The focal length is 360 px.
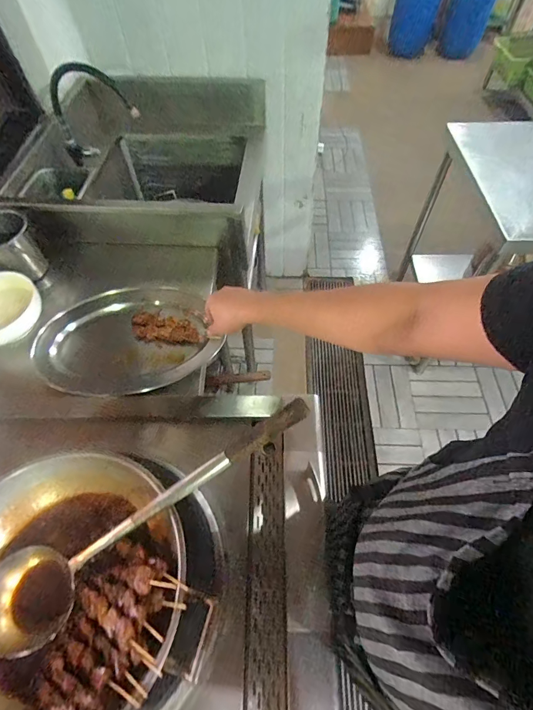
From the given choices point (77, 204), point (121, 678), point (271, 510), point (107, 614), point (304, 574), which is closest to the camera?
point (121, 678)

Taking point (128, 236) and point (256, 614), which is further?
point (128, 236)

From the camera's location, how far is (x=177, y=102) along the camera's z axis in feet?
3.811

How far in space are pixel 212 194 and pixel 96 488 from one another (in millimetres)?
1157

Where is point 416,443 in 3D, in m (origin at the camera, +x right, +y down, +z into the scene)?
(0.577, 0.338, 1.384)

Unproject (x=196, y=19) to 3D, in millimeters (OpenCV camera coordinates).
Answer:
(-214, -1026, 1104)

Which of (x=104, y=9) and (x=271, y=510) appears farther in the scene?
(x=104, y=9)

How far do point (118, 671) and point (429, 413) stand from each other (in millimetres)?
1303

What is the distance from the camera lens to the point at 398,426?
4.652ft

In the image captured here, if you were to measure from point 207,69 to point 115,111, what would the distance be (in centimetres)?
35.1

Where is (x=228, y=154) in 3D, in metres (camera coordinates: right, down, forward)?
(-0.131, -0.699, 1.259)

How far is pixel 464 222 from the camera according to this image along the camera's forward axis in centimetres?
145.4

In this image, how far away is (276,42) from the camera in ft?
3.342

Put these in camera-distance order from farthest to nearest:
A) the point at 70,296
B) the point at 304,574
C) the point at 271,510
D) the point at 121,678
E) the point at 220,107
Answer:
1. the point at 220,107
2. the point at 70,296
3. the point at 271,510
4. the point at 304,574
5. the point at 121,678

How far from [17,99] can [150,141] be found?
0.371 metres

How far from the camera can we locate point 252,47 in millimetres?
1054

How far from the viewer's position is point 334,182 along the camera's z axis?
220.0 cm

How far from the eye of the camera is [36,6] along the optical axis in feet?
3.140

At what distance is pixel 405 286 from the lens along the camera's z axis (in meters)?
0.442

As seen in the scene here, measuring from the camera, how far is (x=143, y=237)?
91.0cm

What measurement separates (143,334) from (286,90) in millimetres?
925

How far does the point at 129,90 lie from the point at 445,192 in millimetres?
1127
